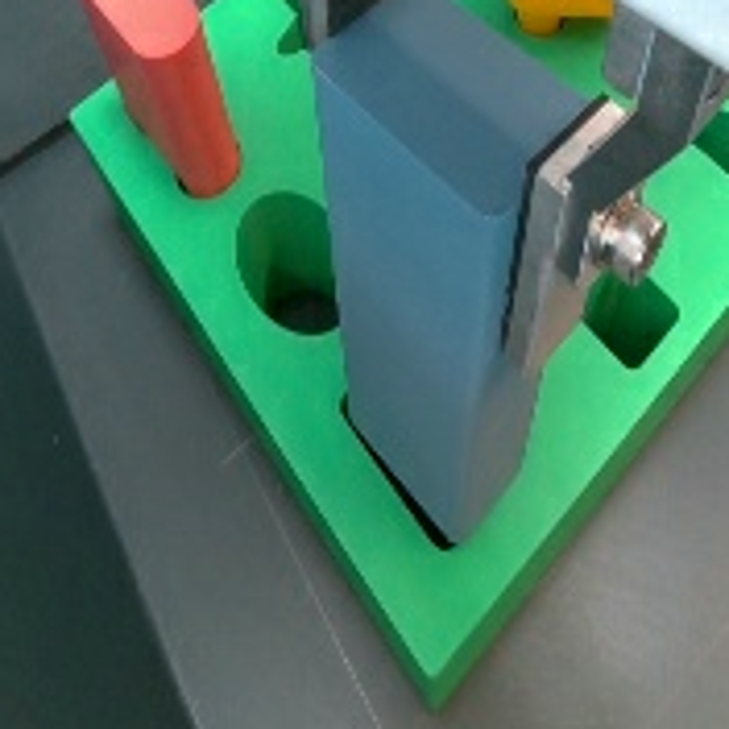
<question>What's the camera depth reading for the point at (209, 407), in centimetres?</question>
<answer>28 cm.</answer>
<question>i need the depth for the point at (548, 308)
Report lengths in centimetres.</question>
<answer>13 cm.</answer>
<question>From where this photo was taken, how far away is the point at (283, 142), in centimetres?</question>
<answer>26 cm.</answer>
